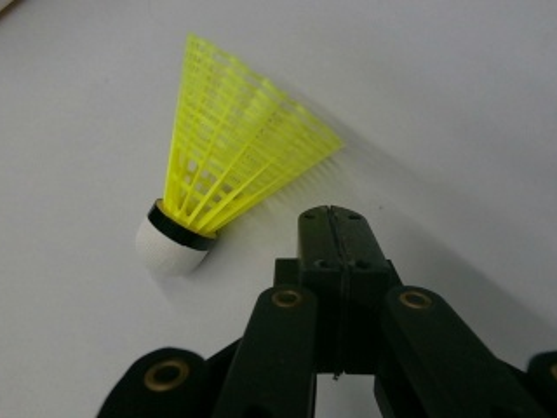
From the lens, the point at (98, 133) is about 199 mm away.
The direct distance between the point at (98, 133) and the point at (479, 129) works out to 179 mm.
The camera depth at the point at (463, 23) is 159 mm.
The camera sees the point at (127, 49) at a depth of 220 mm.
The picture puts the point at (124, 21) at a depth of 231 mm.
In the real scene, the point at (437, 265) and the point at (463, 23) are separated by 108 mm, point to point.
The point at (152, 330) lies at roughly 146 mm from the camera.
